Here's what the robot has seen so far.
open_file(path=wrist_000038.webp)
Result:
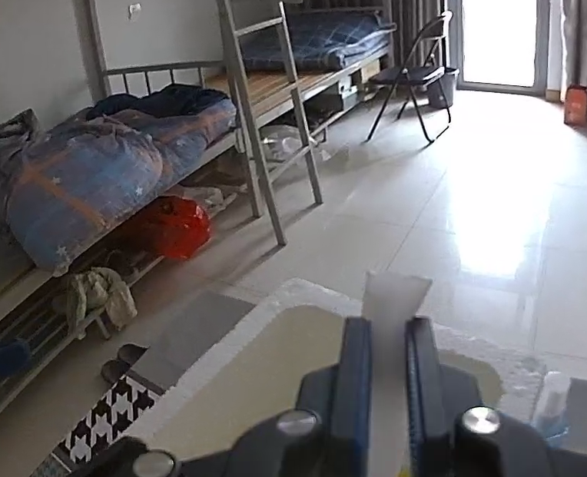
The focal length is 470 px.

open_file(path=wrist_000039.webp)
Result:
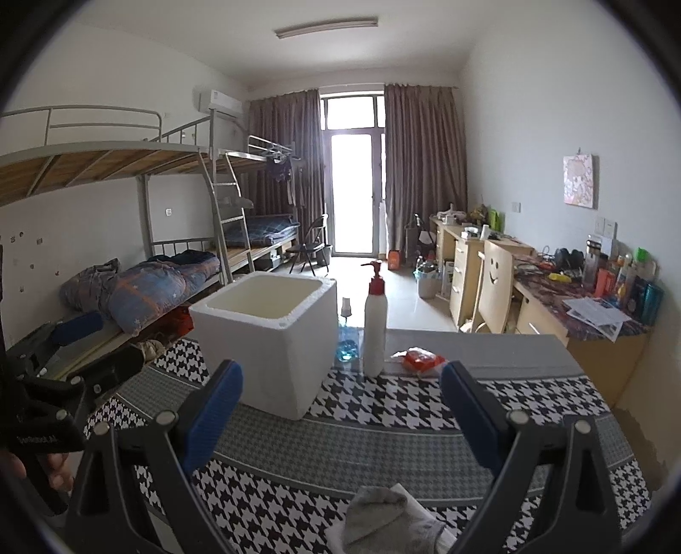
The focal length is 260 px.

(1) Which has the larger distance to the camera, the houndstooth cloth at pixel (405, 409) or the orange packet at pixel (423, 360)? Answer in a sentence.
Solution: In this photo, of the houndstooth cloth at pixel (405, 409) and the orange packet at pixel (423, 360), the more distant one is the orange packet.
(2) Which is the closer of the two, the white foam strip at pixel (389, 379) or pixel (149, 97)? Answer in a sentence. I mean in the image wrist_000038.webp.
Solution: Comparing how far the white foam strip at pixel (389, 379) and pixel (149, 97) are from the camera, the nearer is the white foam strip at pixel (389, 379).
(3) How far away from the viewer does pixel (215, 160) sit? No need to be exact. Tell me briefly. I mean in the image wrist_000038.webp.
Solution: Pixel (215, 160) sits 2.5m from the camera.
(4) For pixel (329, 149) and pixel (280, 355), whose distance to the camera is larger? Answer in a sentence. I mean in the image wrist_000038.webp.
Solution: Seen from the camera, of pixel (329, 149) and pixel (280, 355) the further one is pixel (329, 149).
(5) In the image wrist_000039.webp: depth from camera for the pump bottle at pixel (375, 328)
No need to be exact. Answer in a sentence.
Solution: The pump bottle at pixel (375, 328) appears at a camera distance of 0.4m.
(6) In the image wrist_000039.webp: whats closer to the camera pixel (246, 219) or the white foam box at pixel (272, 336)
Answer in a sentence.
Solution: Of pixel (246, 219) and the white foam box at pixel (272, 336), the shallower in depth is the white foam box at pixel (272, 336).
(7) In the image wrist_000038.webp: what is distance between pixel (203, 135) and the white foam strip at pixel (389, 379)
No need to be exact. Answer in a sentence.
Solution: distance from pixel (203, 135) to the white foam strip at pixel (389, 379) is roughly 1.7m
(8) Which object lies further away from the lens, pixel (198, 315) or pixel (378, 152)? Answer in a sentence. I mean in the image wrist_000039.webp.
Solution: Between pixel (198, 315) and pixel (378, 152), the more distant from the lens is pixel (378, 152).
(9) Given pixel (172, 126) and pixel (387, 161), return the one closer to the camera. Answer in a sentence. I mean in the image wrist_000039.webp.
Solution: Of pixel (172, 126) and pixel (387, 161), nearest the camera position is pixel (172, 126).
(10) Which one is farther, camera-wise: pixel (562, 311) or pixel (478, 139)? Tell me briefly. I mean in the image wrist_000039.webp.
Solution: For pixel (562, 311) versus pixel (478, 139), the deeper object is pixel (478, 139).
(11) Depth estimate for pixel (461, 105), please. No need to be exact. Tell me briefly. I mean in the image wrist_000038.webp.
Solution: Pixel (461, 105) lies at roughly 3.2m from the camera.
